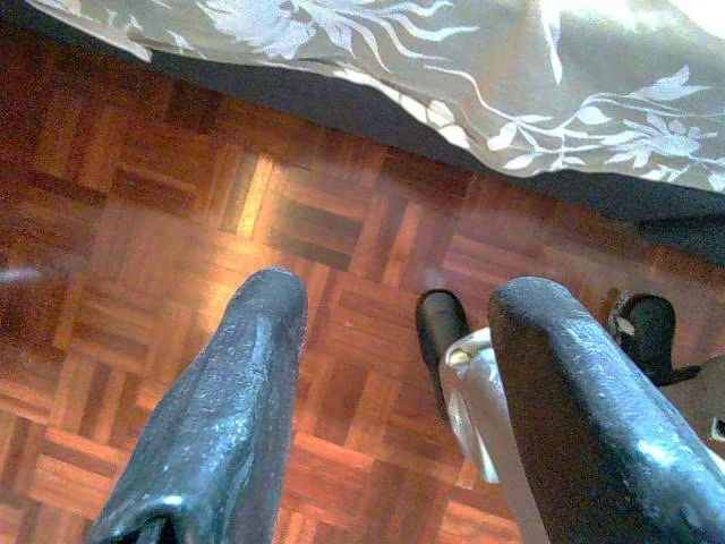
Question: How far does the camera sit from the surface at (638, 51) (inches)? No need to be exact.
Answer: 10 in.

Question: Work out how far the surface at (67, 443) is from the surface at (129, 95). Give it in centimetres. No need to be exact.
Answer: 56 cm.

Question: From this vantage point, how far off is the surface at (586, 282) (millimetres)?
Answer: 669 mm.

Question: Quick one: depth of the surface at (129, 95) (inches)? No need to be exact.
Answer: 27 in.

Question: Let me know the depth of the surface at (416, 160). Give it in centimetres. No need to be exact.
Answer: 67 cm.

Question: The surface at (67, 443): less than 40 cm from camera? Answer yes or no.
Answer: No.

